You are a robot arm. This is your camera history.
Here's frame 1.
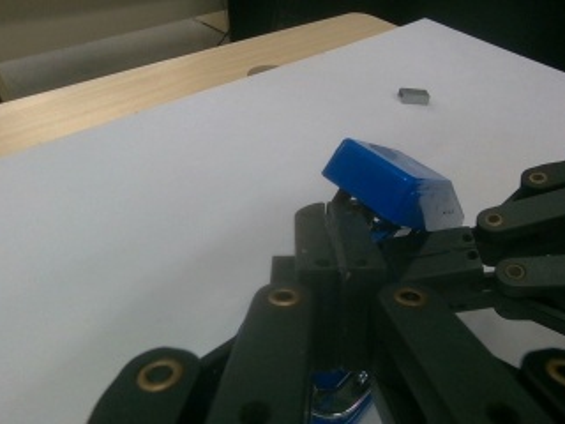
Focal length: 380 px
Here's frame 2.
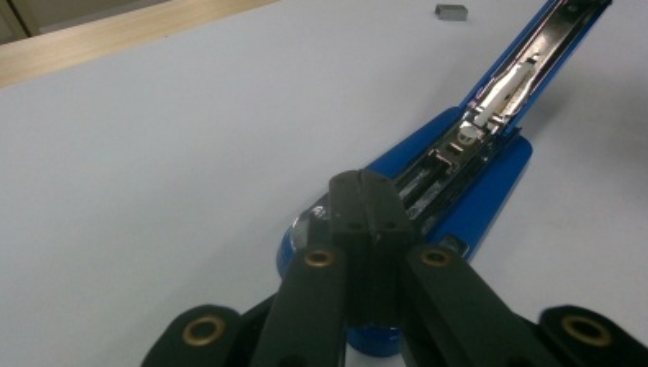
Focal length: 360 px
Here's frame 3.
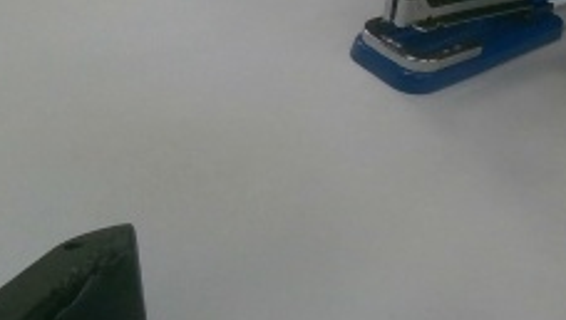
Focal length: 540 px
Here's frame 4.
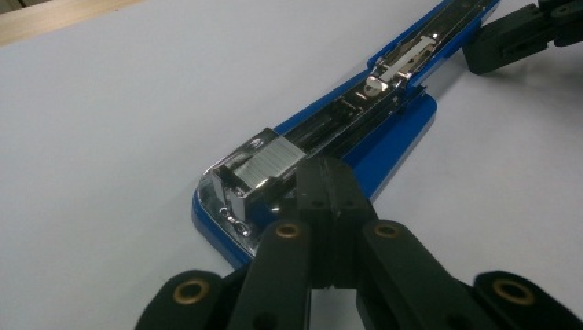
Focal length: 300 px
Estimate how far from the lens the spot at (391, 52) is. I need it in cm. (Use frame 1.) About 39.4 cm
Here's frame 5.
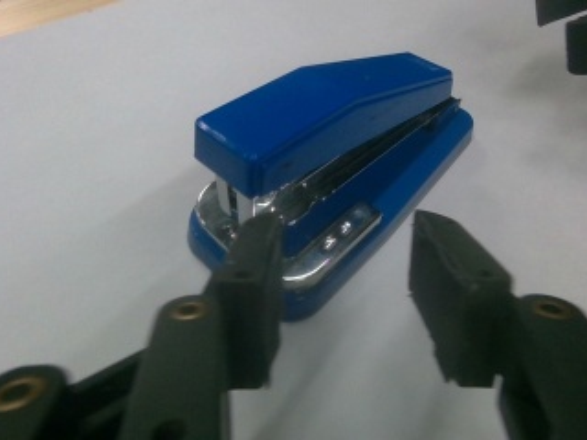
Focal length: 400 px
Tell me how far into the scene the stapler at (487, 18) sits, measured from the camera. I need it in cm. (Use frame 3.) About 29.4 cm
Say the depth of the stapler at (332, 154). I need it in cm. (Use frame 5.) About 11.5 cm
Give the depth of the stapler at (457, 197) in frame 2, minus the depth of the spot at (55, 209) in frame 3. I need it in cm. -6.9 cm
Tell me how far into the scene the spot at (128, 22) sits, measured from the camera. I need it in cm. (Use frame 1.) About 134.8 cm
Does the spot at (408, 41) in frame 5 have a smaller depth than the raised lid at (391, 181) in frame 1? Nope
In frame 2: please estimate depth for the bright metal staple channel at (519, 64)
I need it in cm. About 16.7 cm
